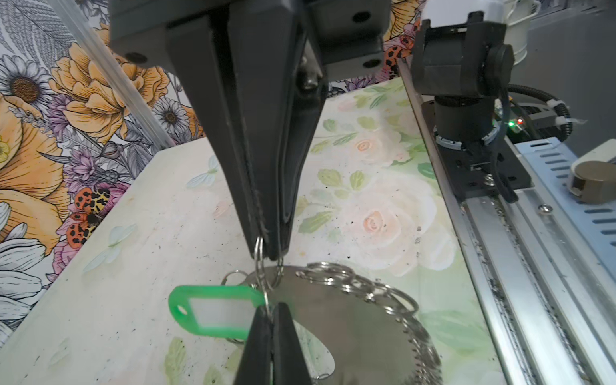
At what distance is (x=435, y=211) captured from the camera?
0.34 meters

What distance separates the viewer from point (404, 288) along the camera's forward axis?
293 millimetres

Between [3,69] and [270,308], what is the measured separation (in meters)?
0.80

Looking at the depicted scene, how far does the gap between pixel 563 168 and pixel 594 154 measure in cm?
3.5

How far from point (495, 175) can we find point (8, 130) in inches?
33.75

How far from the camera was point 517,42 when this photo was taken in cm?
44.7

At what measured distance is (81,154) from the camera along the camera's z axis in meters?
0.62

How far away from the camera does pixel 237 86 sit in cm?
8.5

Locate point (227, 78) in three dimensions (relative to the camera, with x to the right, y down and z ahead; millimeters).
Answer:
(-28, -36, 86)

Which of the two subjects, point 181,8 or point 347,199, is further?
point 347,199

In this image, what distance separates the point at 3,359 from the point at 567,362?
73.0cm

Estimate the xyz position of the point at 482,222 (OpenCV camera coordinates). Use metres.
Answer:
(0.182, 0.028, 0.317)

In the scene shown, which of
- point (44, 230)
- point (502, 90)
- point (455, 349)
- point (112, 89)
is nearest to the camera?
point (455, 349)

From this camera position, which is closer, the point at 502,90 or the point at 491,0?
the point at 491,0

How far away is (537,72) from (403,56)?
10.00 inches

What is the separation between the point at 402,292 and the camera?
290mm

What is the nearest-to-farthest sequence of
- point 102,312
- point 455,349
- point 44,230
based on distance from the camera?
point 455,349, point 102,312, point 44,230

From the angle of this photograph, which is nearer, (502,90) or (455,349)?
(455,349)

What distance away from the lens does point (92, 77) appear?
66.6 cm

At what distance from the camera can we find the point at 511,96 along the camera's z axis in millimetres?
427

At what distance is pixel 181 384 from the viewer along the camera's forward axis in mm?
295

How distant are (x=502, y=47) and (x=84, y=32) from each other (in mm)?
914

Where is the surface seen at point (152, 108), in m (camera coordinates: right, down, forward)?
(-0.506, -0.255, 0.797)
